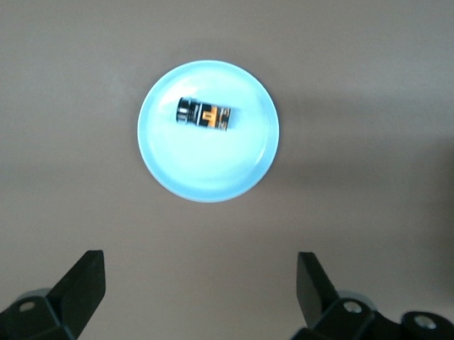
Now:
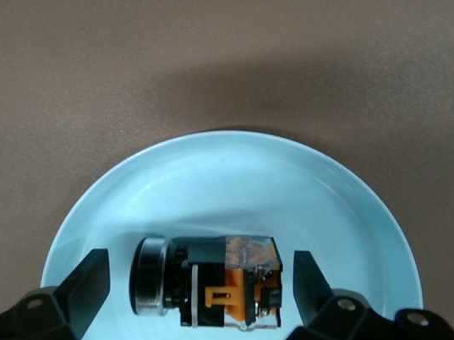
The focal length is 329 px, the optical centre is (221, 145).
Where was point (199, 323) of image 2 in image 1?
[199, 124]
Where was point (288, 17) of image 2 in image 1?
[250, 24]
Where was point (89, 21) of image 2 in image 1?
[174, 11]
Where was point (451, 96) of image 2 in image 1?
[306, 65]
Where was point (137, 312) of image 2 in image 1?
[177, 121]
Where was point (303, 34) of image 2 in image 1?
[255, 31]
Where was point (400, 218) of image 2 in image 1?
[280, 110]
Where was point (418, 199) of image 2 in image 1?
[288, 103]
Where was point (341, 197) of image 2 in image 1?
[258, 94]
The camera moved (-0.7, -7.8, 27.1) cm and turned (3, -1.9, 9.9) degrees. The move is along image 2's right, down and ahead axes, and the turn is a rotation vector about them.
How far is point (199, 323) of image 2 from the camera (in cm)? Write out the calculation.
Same point in image 1: (199, 124)
Lens distortion: small
Corrected for the turn = (199, 124) rotated by (-3, 1.9, -9.9) degrees = (208, 144)
Shift in y = 144 - 323 = -179 px
Pixels from centre = 144 - 145 = -1 px
Depth = (focal length * move down - pixels from centre * move ahead) / shift = (329 * (-7.8) - (-1) * 27.1) / (-179) = (-2566.2 - (-27.1)) / (-179) = -2539.1 / (-179) = 14.2 cm
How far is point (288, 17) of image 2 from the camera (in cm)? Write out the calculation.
Same point in image 1: (250, 24)
Lens distortion: small
Corrected for the turn = (250, 24) rotated by (-3, 1.9, -9.9) degrees = (241, 39)
Shift in x = 241 - 288 = -47 px
Pixels from centre = 241 - 221 = 20 px
Depth = (focal length * move right - pixels from centre * move ahead) / shift = (329 * (-0.7) - 20 * 27.1) / (-47) = (-230.3 - 542) / (-47) = -772.3 / (-47) = 16.4 cm
